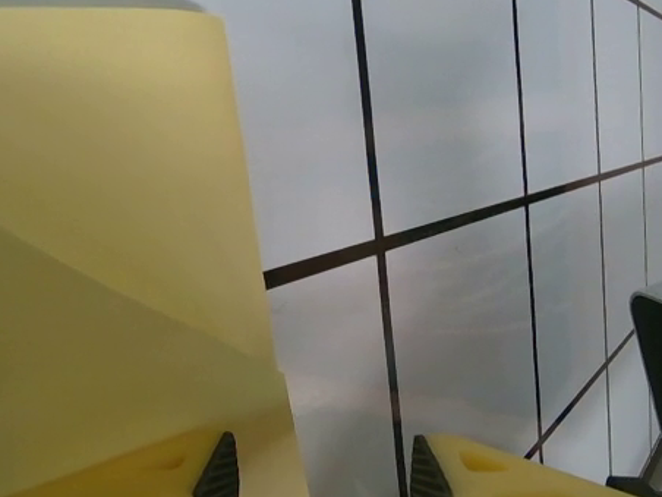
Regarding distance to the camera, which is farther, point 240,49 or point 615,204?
point 615,204

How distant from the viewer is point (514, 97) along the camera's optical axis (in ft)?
0.713

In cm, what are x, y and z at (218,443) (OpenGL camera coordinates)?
(-1.6, -2.9, -8.4)

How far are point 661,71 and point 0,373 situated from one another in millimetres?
467

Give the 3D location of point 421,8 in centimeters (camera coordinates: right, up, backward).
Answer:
(2.6, 6.8, -16.5)

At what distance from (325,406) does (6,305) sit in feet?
0.259

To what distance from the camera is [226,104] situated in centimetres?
10.4

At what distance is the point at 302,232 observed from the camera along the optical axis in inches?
5.03

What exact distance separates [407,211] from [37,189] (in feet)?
0.339

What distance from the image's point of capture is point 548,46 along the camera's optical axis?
0.244 metres

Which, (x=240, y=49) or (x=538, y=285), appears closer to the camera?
(x=240, y=49)

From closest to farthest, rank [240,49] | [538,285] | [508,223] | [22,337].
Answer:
1. [22,337]
2. [240,49]
3. [508,223]
4. [538,285]

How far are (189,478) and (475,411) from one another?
0.140 m

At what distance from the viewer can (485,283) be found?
0.199 metres

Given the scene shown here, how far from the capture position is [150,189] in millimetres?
90

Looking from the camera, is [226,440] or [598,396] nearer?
[226,440]

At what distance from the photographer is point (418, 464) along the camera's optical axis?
0.091 meters

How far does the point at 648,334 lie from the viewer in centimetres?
11.9

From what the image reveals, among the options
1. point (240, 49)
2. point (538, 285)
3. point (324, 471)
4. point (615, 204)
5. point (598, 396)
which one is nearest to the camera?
point (240, 49)

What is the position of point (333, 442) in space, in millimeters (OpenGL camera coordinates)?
(0, -46, -137)

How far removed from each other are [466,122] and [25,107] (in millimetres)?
141

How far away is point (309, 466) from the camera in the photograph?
0.130m
